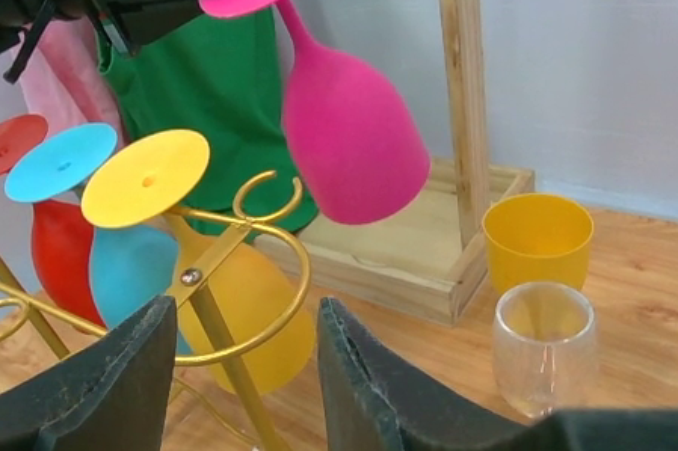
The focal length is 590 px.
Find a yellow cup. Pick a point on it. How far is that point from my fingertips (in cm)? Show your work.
Where the fingertips would meet: at (244, 313), depth ≈ 14.9 cm
Yellow cup: at (538, 233), depth ≈ 50.8 cm
Ahead = object depth - fingertip depth = 50.8 - 14.9 = 35.9 cm
Right of the fingertips ≈ 23.9 cm
Down from the fingertips ≈ -2.2 cm
Total distance = √(ahead² + right² + down²) = √(35.9² + 23.9² + (-2.2)²) = 43.2 cm
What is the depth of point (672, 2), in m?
0.564
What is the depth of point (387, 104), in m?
0.345
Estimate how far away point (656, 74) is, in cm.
61.0
